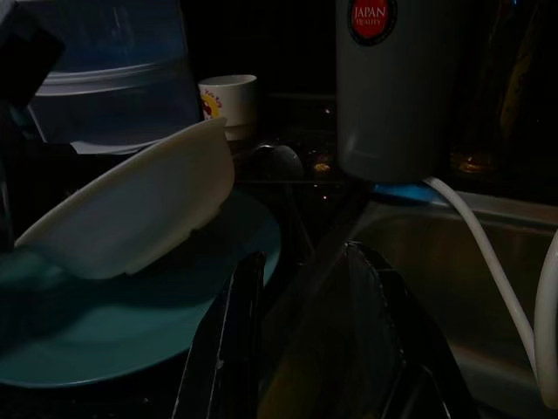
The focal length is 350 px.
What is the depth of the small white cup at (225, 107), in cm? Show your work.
Actual size ~ 8.0 cm
Edge pixels: (202, 107), (256, 107)
Apparent size = 256 - 202 = 54 px
Distance = focal length * actual size / apparent size = 350 * 8.0 / 54 = 51.9 cm
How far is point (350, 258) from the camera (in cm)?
10.9
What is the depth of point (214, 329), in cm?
7.3
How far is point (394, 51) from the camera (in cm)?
30.8
